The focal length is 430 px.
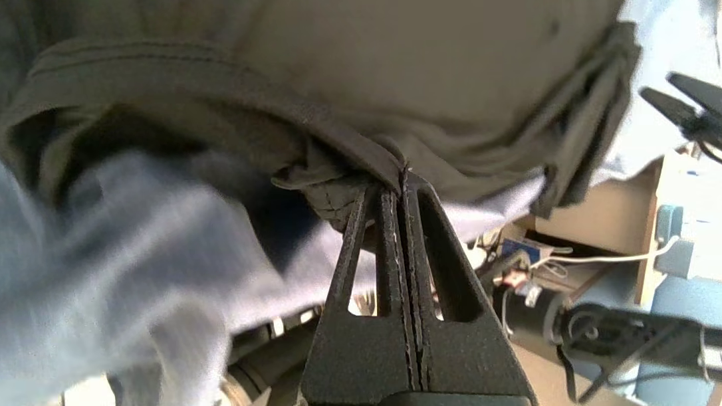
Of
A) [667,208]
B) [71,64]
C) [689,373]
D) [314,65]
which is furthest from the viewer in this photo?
[667,208]

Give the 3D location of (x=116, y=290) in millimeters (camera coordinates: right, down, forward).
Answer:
(-93, 33, 163)

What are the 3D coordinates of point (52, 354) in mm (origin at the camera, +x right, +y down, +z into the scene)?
(-118, 58, 163)

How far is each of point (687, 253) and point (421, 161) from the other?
1231 millimetres

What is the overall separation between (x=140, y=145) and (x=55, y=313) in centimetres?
7.1

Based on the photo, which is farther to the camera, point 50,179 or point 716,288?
point 716,288

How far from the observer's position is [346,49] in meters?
0.25

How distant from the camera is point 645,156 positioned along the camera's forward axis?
28.89 inches

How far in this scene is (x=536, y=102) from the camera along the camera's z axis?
416 millimetres

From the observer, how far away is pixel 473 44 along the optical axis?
13.16 inches

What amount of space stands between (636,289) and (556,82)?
3.559 ft

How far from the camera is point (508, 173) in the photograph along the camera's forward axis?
381 mm

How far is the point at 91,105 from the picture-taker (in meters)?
0.14

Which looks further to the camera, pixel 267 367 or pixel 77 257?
pixel 267 367

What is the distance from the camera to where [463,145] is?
340 mm

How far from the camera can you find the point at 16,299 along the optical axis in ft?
0.53

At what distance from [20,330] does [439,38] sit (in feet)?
0.93

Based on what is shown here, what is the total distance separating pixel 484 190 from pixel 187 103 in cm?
27.6

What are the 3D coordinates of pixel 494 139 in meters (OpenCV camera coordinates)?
(0.114, -0.054, 0.372)

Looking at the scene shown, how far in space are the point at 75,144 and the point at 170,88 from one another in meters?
0.05

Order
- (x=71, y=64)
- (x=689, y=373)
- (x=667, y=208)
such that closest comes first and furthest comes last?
1. (x=71, y=64)
2. (x=689, y=373)
3. (x=667, y=208)

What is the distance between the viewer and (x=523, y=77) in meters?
0.40

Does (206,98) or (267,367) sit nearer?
(206,98)
